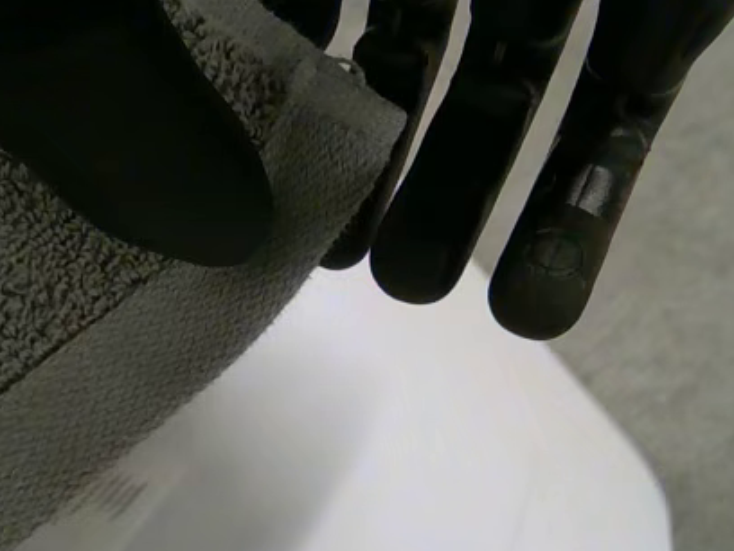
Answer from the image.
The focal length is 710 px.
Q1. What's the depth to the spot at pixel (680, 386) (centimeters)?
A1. 55.4 centimeters

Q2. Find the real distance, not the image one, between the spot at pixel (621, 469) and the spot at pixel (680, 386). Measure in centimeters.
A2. 8.7 centimeters

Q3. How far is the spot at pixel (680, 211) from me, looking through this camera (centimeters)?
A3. 52.3 centimeters

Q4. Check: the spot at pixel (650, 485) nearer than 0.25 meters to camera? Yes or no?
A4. No

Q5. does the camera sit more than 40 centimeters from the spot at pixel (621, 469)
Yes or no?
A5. Yes

